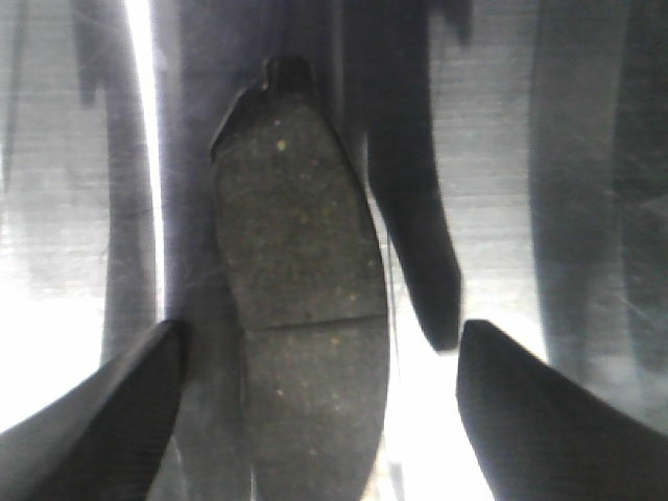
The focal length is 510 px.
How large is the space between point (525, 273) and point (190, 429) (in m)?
0.101

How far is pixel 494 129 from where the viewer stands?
0.132 m

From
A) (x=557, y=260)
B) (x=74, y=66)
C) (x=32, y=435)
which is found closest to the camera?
(x=32, y=435)

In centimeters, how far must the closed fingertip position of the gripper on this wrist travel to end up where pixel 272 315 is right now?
1.5

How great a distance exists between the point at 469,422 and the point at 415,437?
3.7cm

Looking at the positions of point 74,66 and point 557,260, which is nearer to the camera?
point 74,66

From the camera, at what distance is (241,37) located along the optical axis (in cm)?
11.8

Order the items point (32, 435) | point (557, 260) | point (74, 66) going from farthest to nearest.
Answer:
point (557, 260), point (74, 66), point (32, 435)

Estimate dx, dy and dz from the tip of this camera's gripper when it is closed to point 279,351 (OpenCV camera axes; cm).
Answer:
(-1.1, -0.1, 0.2)

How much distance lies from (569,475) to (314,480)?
7.1 cm

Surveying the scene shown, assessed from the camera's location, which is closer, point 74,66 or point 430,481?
point 74,66

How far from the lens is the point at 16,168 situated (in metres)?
0.123

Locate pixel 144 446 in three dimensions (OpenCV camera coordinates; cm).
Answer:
(-3.4, 4.2, 9.9)

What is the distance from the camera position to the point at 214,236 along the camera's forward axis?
0.130 meters

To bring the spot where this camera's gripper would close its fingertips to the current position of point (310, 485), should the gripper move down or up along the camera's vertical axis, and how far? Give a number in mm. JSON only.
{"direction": "down", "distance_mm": 33}

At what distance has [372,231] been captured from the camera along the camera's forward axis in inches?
4.70

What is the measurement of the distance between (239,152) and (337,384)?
0.060 m

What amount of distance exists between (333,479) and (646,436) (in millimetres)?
76

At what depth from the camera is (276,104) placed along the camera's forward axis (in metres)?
0.114

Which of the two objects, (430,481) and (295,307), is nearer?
(295,307)

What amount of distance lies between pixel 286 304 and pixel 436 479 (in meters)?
0.073

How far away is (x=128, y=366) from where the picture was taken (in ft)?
0.311

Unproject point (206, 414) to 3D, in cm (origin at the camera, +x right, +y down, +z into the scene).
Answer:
(-3.2, 5.1, 14.1)

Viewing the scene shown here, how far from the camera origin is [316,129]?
0.370 feet

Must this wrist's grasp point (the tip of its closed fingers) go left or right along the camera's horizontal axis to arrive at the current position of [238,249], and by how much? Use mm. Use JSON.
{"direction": "left", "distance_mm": 19}

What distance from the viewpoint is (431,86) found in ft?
0.416

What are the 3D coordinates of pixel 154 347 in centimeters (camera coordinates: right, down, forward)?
(-3.4, 2.4, 10.4)
